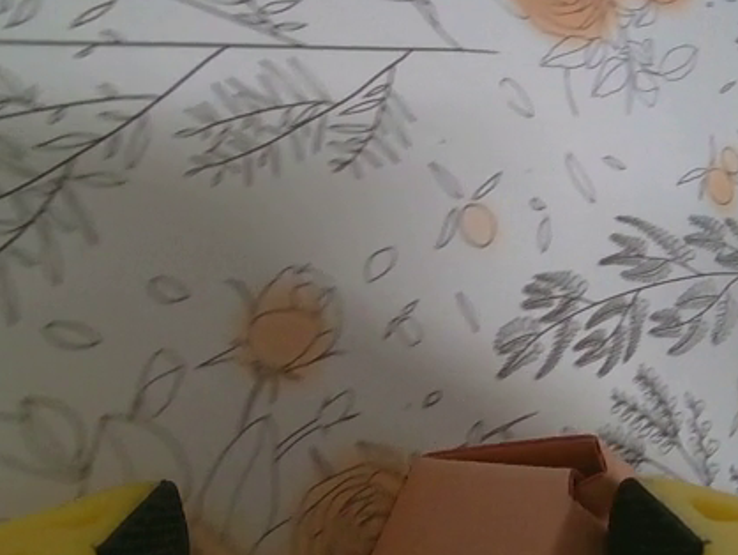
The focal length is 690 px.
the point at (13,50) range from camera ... 4.1in
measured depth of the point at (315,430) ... 4.7in
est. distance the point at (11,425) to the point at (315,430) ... 1.8in
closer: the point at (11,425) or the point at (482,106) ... the point at (11,425)
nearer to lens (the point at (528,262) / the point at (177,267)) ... the point at (177,267)
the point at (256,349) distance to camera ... 4.6in
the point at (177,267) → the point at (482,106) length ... 3.0in
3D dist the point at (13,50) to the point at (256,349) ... 2.3in
